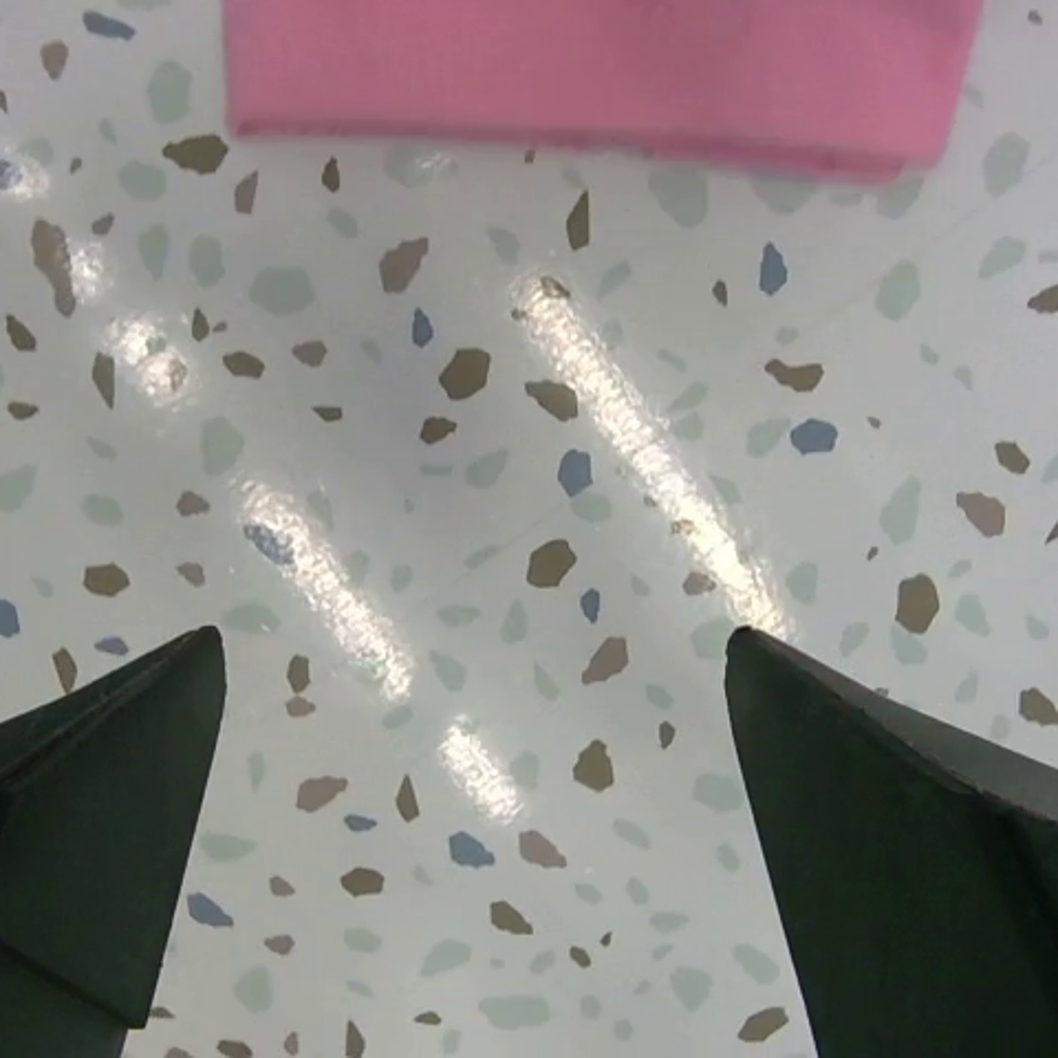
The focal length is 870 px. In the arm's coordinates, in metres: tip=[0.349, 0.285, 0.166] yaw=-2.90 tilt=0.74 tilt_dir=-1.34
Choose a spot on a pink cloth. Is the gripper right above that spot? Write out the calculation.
Pink cloth: pixel (818, 87)
Where the gripper would land: (473, 533)
Gap right in the image ≈ 0.108 m
Gap up in the image ≈ 0.142 m
Image right, in the arm's axes = (cos(yaw), sin(yaw)) = (cos(-2.90), sin(-2.90)) = (-0.971, -0.239)
Image up, in the arm's axes = (-sin(yaw), cos(yaw)) = (0.239, -0.971)
Move = gap right · image right + gap up · image up = 0.108 · (-0.971, -0.239) + 0.142 · (0.239, -0.971) = (-0.071, -0.164) m
New position = tip + move = (0.349, 0.285) + (-0.071, -0.164) = (0.278, 0.121) m
Length of the move = √((-0.071)² + (-0.164)²) = 0.179 m
Lined up (within 0.02 m)? 0.179 ≥ 0.02, so no
